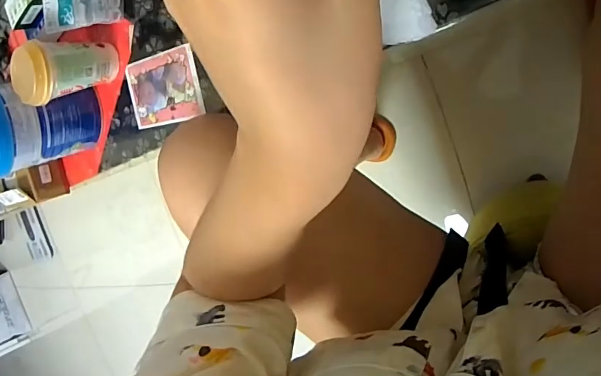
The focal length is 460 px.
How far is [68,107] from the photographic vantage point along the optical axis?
546 mm

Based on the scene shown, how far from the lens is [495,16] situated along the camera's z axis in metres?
1.241

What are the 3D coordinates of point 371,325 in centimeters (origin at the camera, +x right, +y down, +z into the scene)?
(7.3, 13.5, 43.0)

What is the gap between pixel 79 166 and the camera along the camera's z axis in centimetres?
70.9

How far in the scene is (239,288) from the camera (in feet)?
1.052

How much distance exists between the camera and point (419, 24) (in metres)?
0.179

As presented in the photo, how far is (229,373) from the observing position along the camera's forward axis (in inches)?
10.83

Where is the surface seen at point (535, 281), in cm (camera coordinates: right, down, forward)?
(23.1, 9.6, 39.5)

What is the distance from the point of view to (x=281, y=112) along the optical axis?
15.1 cm

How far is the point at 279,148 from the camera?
166 millimetres

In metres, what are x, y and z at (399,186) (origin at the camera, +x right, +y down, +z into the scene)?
(0.173, -0.001, 0.783)

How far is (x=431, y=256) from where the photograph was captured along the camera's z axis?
481 millimetres
